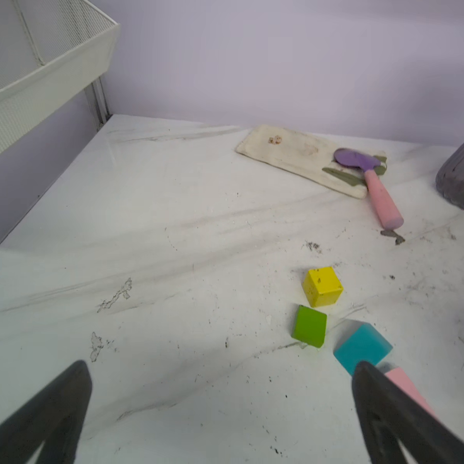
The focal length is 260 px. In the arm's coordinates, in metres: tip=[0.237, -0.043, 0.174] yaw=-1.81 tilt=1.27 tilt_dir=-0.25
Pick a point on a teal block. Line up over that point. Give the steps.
Teal block: pixel (361, 348)
Going straight down, the gripper lands at: (216, 454)
Offset right in the picture ≈ 0.136 m
Offset up in the picture ≈ 0.070 m
Picture right, in the arm's axes = (cos(yaw), sin(yaw)) = (cos(-1.81), sin(-1.81)) = (-0.237, -0.972)
Picture up, in the arm's axes = (-sin(yaw), cos(yaw)) = (0.972, -0.237)
Move = offset right × picture right + offset up × picture up = 0.136 × (-0.237, -0.972) + 0.070 × (0.972, -0.237) = (0.036, -0.149) m
New position = tip + move = (0.237, -0.043) + (0.036, -0.149) = (0.273, -0.192) m
Distance to move = √(0.036² + (-0.149)²) = 0.153 m
Lined up before the move (within 0.02 m)? 0.153 ≥ 0.02, so no
